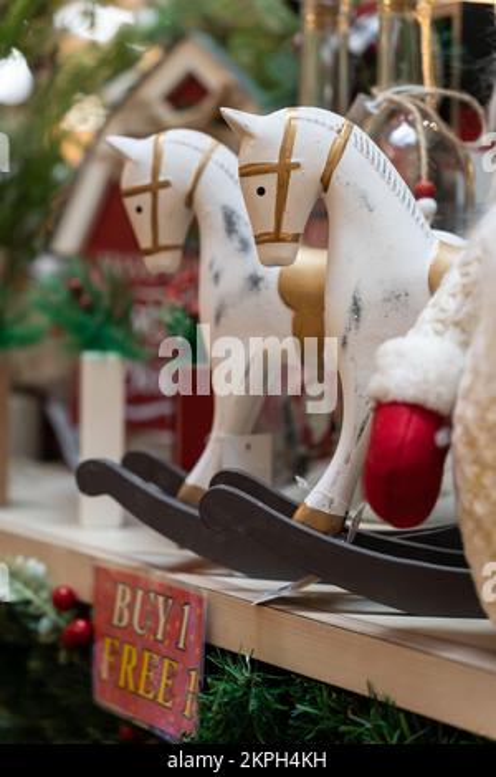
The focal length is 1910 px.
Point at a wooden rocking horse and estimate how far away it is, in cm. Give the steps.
Pixel: (361, 321)
Edge pixels: (321, 113), (376, 599)
Apparent size = √((376 - 321)² + (599 - 113)²) = 489 px
Physical size ≈ 25.0 cm
Depth = focal length × physical size / apparent size = 1910 × 25.0 / 489 = 97.6 cm
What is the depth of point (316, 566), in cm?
95.4
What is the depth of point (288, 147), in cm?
95.4
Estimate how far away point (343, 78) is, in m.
1.252
